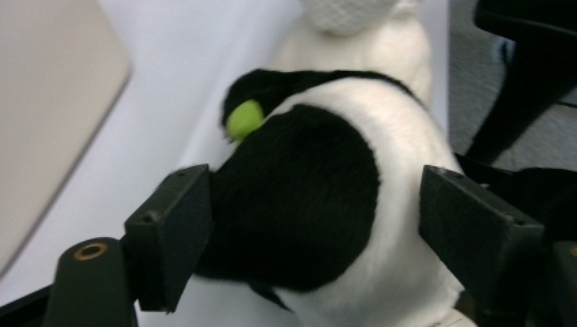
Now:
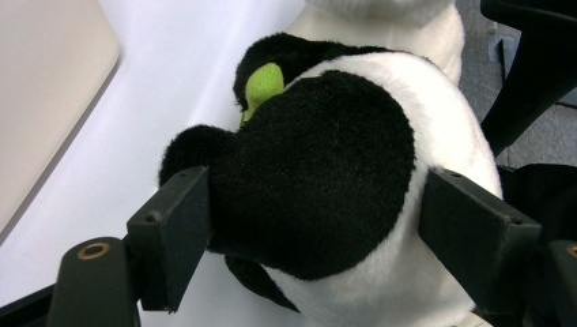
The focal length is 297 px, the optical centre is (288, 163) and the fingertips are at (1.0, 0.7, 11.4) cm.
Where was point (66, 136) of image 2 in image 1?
[84, 145]
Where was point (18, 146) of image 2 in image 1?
[42, 155]
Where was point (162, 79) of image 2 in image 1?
[169, 93]
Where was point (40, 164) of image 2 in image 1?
[61, 170]
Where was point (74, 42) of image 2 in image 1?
[88, 63]
